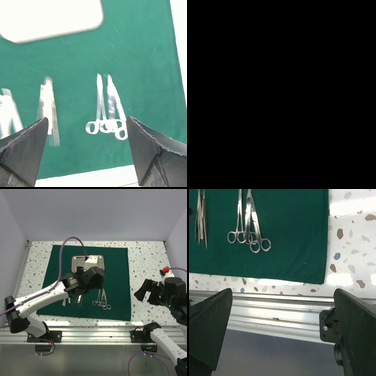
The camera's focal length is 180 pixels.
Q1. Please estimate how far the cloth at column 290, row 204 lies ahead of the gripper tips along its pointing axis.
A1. Around 27.0 centimetres

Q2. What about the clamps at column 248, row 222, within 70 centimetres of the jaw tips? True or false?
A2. True

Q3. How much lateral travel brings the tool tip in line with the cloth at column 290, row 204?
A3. 1.3 centimetres to the right

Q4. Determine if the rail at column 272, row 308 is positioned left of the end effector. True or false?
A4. True

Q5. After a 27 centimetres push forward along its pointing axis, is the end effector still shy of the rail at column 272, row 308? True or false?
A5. False

